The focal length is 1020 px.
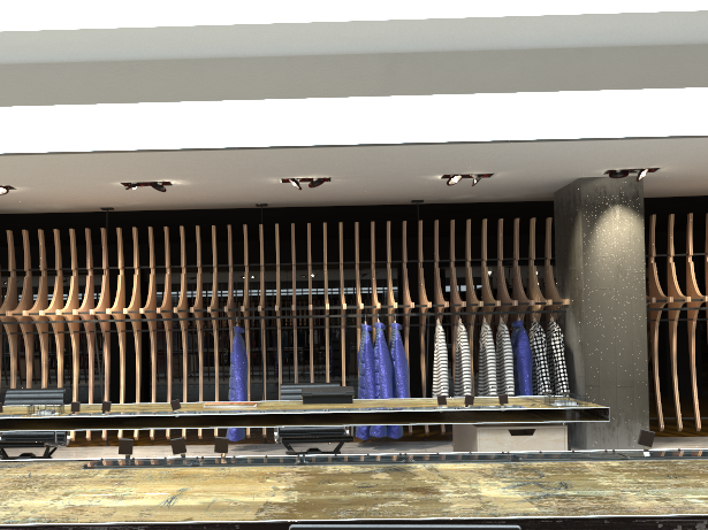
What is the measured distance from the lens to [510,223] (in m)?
16.3

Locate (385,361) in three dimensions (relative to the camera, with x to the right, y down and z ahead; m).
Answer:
(0.32, 1.02, 10.72)

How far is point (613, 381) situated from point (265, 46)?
21.0ft

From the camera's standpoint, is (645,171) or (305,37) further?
(645,171)

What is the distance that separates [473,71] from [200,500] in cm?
331

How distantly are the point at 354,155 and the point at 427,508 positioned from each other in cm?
621

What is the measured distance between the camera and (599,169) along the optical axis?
10142 millimetres

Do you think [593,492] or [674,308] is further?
[674,308]

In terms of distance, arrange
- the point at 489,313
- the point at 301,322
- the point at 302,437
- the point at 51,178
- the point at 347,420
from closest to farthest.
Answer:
the point at 347,420, the point at 302,437, the point at 51,178, the point at 489,313, the point at 301,322

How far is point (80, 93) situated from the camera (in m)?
5.56

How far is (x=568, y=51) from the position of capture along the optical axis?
18.7 feet

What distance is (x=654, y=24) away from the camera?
532 centimetres

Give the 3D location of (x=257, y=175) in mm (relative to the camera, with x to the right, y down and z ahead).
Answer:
(-933, -861, 9824)

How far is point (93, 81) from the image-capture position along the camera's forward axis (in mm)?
5568

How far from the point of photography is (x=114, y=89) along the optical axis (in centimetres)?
557

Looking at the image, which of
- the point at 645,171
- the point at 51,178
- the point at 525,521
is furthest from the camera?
the point at 645,171

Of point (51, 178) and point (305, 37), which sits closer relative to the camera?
point (305, 37)

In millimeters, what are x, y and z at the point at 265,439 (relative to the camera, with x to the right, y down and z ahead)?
(-1013, 2002, 11557)

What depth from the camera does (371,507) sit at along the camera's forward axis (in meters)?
2.95

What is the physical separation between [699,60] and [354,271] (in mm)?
13101

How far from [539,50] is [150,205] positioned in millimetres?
7005

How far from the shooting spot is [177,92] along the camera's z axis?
18.3ft

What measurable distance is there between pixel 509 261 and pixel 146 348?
678 centimetres
